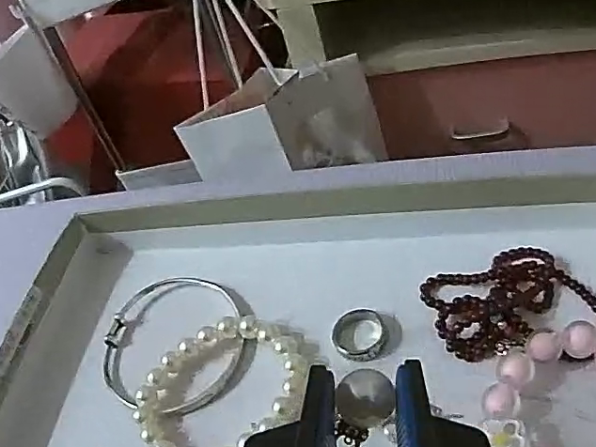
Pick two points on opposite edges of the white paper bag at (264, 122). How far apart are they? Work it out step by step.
Real span ~ 20.2 cm
Edge pixels: (179, 136), (373, 106)
Apparent span = sqrt((373 - 179)**2 + (136 - 106)**2) = 196 px
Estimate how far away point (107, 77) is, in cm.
59.6
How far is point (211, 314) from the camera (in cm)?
25.0
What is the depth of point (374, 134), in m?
0.618
